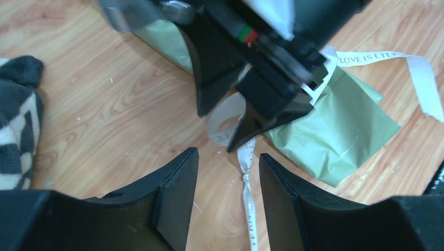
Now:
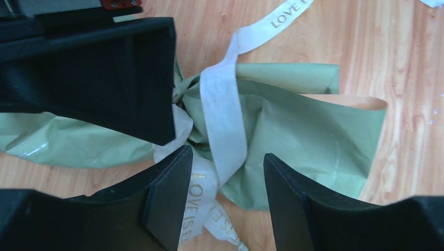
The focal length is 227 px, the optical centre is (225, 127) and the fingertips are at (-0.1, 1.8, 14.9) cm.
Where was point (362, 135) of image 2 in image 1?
[379, 136]
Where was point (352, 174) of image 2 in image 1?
[351, 162]
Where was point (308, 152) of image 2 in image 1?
[334, 135]
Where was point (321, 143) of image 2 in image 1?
[346, 134]
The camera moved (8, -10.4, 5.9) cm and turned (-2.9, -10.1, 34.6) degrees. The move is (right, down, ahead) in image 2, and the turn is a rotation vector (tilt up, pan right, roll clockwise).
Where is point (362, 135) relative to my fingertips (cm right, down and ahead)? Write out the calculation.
Match in image 1: (379, 136)
Lens distortion: small
Without the rotation = (379, 136) rotated by (2.9, 10.1, -34.6) degrees = (415, 9)
Disparity in y = 9 - 135 = -126 px
Pixels from centre = 9 - 127 = -118 px
Depth = (focal length * move down - pixels from centre * move ahead) / disparity = (227 * (-10.4) - (-118) * 5.9) / (-126) = (-2360.8 - (-696.2)) / (-126) = -1664.6 / (-126) = 13.2 cm
Right of the camera = (x - centre x) * depth / focal length = (362 - 225) * 13.2 / 227 = 8.0 cm
Down from the camera = (y - centre y) * depth / focal length = (135 - 127) * 13.2 / 227 = 0.5 cm
Offset = (right, down, depth) - fingertips = (8.0, 0.5, 13.2) - (-0.1, 1.8, 14.9) = (8.1, -1.3, -1.7) cm
Is that point where the fingertips would close? no
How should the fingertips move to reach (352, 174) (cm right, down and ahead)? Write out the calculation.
Match in image 1: (351, 162)
Lens distortion: small
Without the rotation = (351, 162) rotated by (2.9, 10.1, -34.6) degrees = (401, 54)
Disparity in y = 54 - 174 = -120 px
Pixels from centre = 54 - 127 = -73 px
Depth = (focal length * move down - pixels from centre * move ahead) / disparity = (227 * (-10.4) - (-73) * 5.9) / (-120) = (-2360.8 - (-430.7)) / (-120) = -1930.1 / (-120) = 16.1 cm
Right of the camera = (x - centre x) * depth / focal length = (352 - 225) * 16.1 / 227 = 9.0 cm
Down from the camera = (y - centre y) * depth / focal length = (174 - 127) * 16.1 / 227 = 3.3 cm
Offset = (right, down, depth) - fingertips = (9.0, 3.3, 16.1) - (-0.1, 1.8, 14.9) = (9.1, 1.5, 1.2) cm
Is that point where the fingertips would close? no
